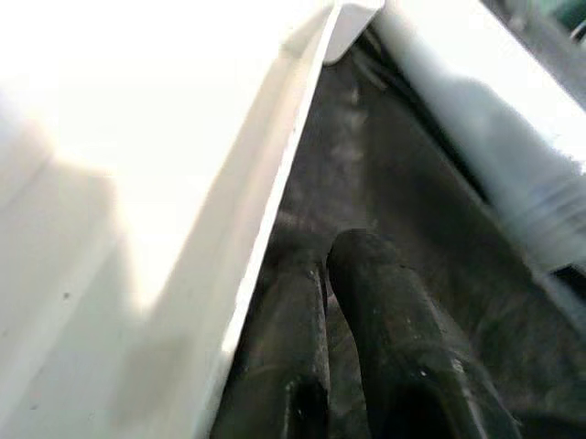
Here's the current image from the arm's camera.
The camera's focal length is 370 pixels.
Query: Could you estimate how far the point at (277, 307) is from the camera (inches)? Round it. Number only.
Result: 3
Query: What's the depth to the point at (178, 119) (inches)? Round it. Number only.
Result: 6
Query: How much distance lies between the point at (146, 340) and the point at (374, 254), point to point (inches)? Round it. Number only.
Result: 3
Query: Compute the depth of the point at (211, 226) in camera coordinates. Measure in inches. Round it. Number only.
Result: 5
Query: What distance separates the point at (374, 254) from the camera (inches)? Round it. Number only.
Result: 3
